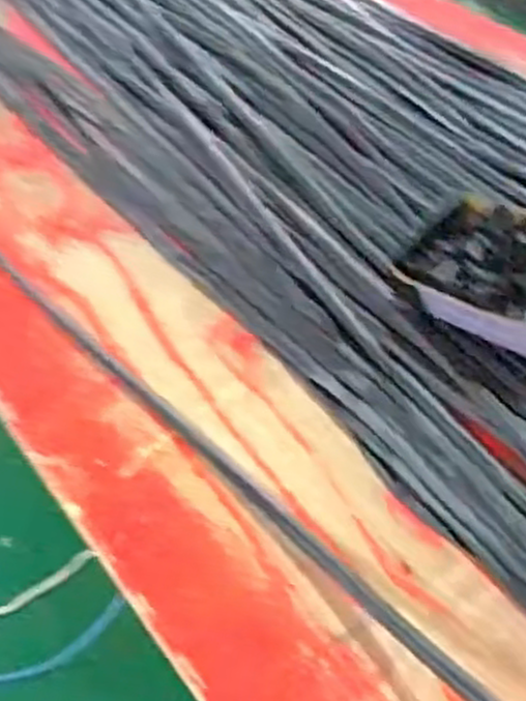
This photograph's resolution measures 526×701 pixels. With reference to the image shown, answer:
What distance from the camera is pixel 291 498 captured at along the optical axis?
39.37 inches

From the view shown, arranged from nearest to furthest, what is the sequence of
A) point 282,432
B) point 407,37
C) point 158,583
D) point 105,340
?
point 158,583, point 282,432, point 105,340, point 407,37

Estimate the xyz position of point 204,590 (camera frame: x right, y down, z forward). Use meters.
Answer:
(-0.065, 0.280, 0.946)

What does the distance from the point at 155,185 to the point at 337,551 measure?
0.83m

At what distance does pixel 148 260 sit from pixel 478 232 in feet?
1.77

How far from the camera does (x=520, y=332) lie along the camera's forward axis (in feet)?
3.35

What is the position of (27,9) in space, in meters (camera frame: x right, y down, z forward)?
(-0.503, -0.748, 1.983)

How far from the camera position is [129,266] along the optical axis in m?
1.37

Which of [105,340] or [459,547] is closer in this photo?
[459,547]

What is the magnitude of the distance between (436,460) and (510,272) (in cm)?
26.9

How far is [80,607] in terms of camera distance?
188.1 cm

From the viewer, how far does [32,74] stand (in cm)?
183.5

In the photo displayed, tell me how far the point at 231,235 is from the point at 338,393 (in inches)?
15.16

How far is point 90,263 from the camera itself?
4.619 ft

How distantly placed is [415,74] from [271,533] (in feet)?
3.36

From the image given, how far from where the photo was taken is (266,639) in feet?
2.92

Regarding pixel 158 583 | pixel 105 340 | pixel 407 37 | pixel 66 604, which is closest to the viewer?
pixel 158 583

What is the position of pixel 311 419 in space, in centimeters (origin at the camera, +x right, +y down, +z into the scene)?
(6.7, 9.5, 109.1)

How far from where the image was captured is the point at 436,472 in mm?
984

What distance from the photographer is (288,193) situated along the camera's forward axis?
1417mm

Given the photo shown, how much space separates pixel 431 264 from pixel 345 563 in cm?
42.5

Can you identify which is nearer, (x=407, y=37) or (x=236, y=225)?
(x=236, y=225)
